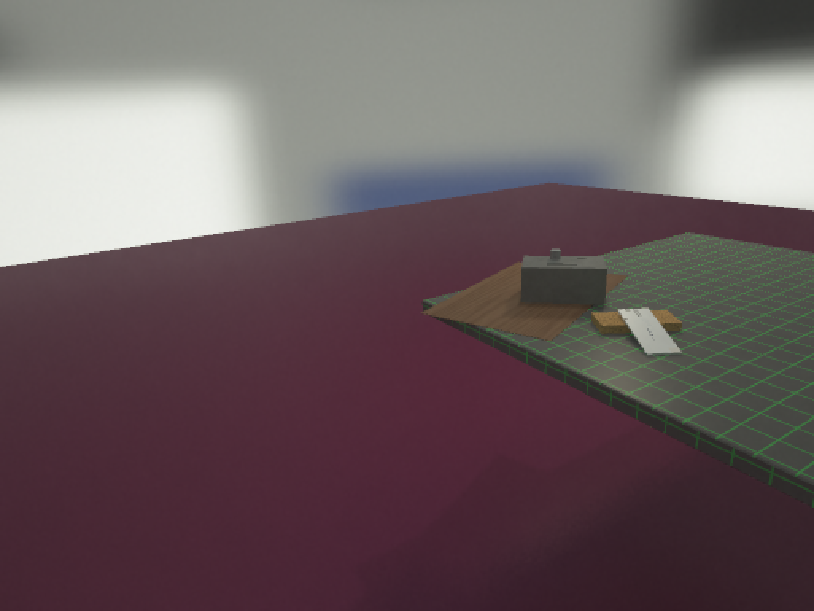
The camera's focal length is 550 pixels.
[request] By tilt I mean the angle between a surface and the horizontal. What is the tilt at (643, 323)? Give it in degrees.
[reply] 9 deg
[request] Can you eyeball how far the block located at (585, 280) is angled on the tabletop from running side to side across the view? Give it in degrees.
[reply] 14 deg
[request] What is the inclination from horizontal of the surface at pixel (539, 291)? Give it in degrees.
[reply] 90 deg
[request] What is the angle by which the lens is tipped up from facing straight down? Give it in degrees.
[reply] 70 deg
